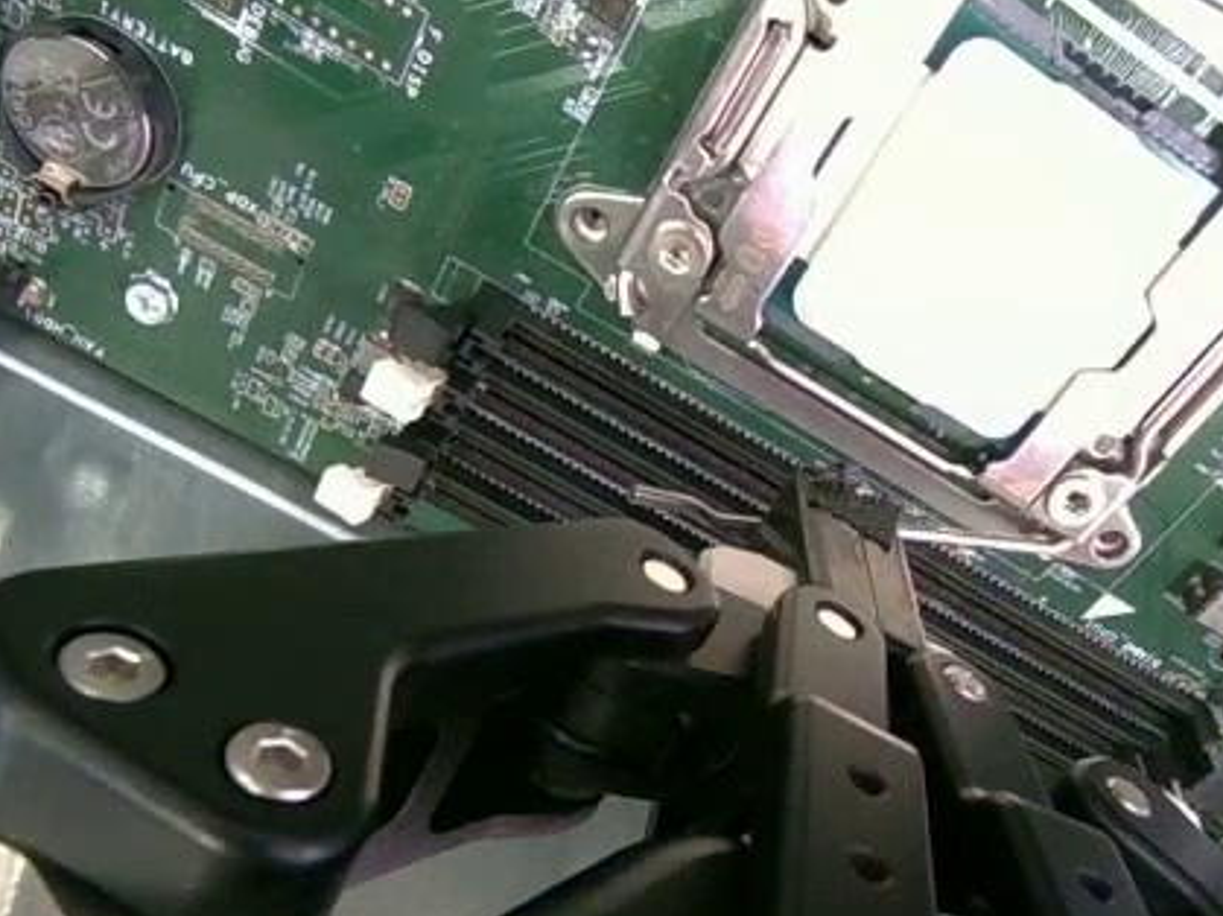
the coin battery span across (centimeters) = 2.3
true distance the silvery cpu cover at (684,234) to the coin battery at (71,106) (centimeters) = 8.4
